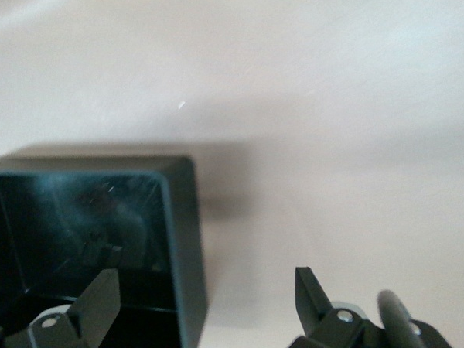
Which direction, left or right, aligns the end effector with the black box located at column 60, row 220?
Left.
Tell me whether the jaws would still fall short of the black box once pushed 16 centimeters along their axis.
Yes.
